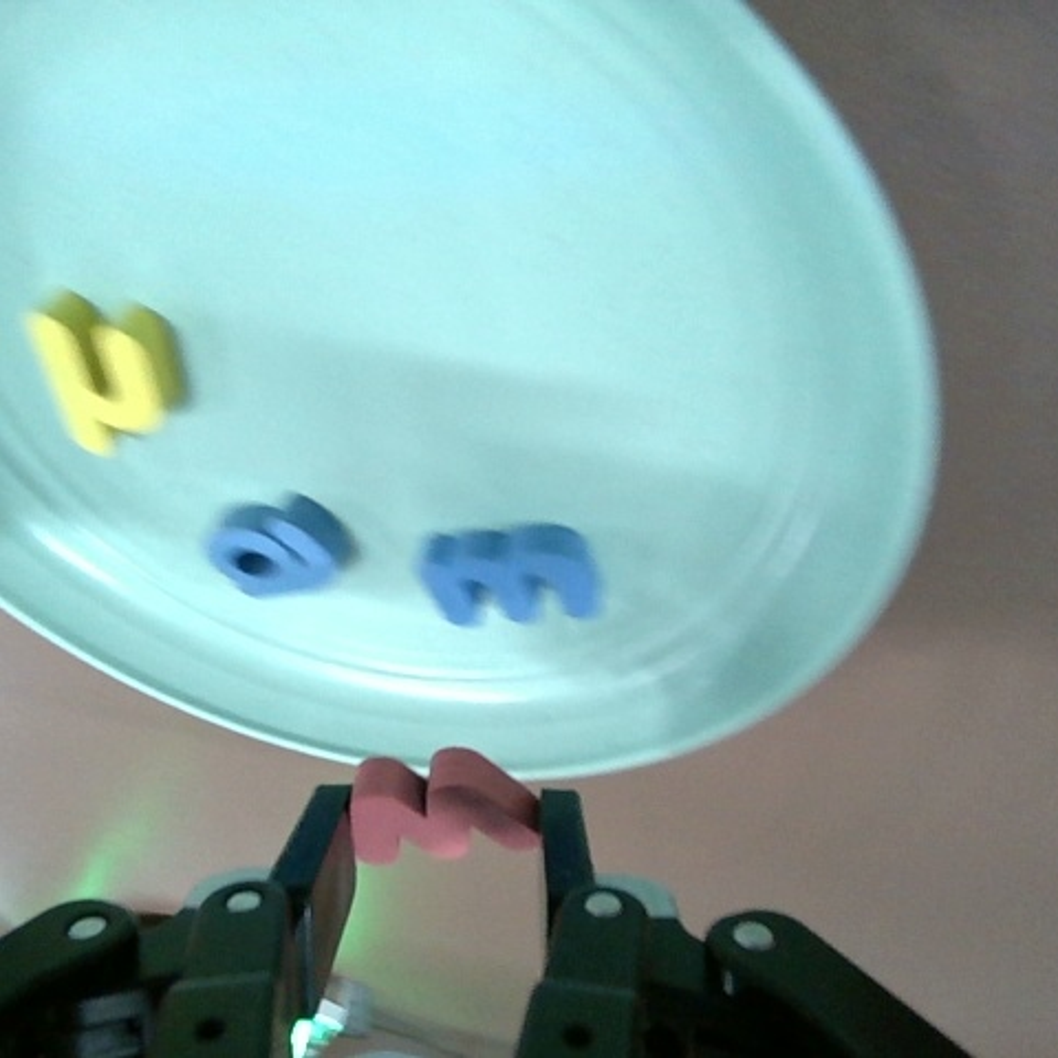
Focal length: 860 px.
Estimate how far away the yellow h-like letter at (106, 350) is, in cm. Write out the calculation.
Actual span ≈ 2.6 cm
Edge pixels: (88, 302), (138, 431)
Apparent span = √((138 − 88)² + (431 − 302)²) = 138 px
Depth = focal length × actual span ÷ apparent span = 860 × 2.6 ÷ 138 = 16.2 cm
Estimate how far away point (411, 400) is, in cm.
16.1
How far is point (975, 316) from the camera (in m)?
0.13
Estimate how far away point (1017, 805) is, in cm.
23.6
